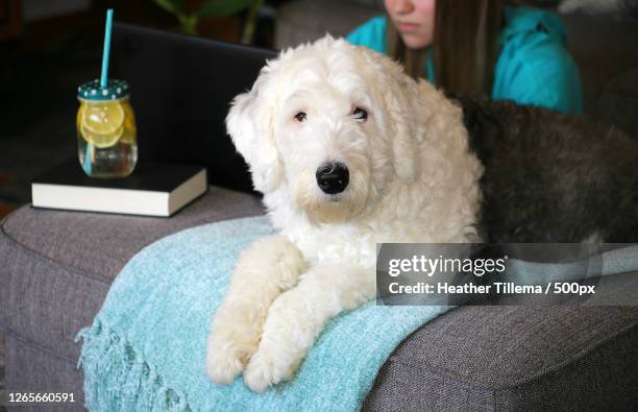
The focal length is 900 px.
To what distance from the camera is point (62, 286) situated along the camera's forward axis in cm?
221

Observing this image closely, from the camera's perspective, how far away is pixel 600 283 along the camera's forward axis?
2.00m

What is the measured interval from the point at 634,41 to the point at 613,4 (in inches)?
5.8

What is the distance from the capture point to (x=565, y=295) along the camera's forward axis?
1.91 meters

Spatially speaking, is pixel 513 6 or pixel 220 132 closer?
pixel 220 132

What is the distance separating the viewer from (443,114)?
210cm

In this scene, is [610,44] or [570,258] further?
[610,44]

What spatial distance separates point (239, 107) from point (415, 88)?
0.40m

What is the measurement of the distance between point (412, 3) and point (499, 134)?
0.82 metres

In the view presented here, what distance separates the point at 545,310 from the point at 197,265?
784mm

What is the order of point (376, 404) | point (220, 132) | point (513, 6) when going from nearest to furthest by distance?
point (376, 404)
point (220, 132)
point (513, 6)

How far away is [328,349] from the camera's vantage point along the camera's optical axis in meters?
1.74

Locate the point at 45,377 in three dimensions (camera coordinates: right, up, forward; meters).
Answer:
(-0.70, -0.44, 2.29)

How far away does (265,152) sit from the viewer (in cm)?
194

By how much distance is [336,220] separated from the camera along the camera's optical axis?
190 cm

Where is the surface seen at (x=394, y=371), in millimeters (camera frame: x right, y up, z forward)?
(145, -317, 1716)

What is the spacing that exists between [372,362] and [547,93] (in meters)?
1.38

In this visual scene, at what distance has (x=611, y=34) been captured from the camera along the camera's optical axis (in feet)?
10.3

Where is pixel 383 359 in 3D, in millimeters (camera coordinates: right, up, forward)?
(122, -291, 1704)

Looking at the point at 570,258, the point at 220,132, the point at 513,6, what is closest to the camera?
the point at 570,258

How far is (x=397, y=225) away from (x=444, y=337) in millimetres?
329

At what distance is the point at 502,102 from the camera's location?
7.41 feet

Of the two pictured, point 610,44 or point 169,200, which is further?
point 610,44
